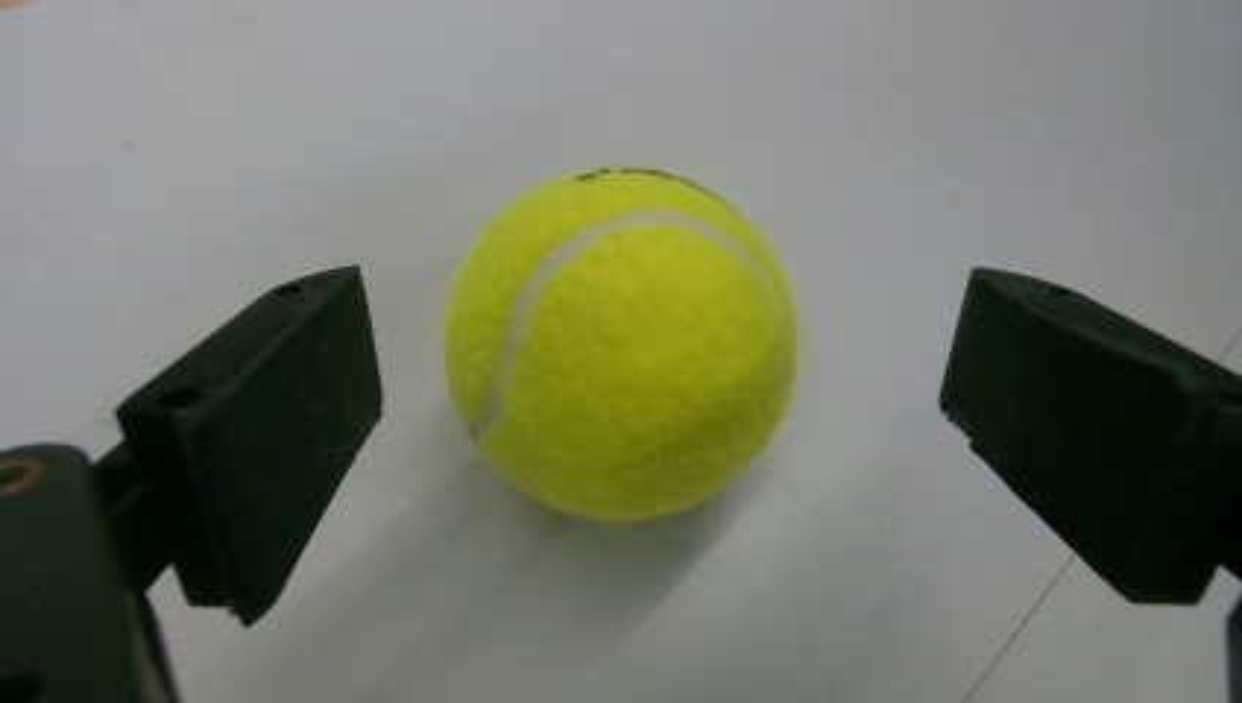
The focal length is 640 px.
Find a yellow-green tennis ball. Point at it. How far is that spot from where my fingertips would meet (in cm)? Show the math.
Where the fingertips would meet: pixel (648, 324), depth ≈ 10.8 cm
Yellow-green tennis ball: pixel (622, 329), depth ≈ 9.1 cm
Ahead = object depth − fingertip depth = 9.1 − 10.8 = -1.7 cm
Right of the fingertips ≈ -0.4 cm
Down from the fingertips ≈ 0.1 cm
Distance = √(ahead² + right² + down²) = √((-1.7)² + (-0.4)² + 0.1²) = 1.7 cm
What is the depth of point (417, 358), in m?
0.149
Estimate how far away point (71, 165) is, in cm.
15.9
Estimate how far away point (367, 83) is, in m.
0.184
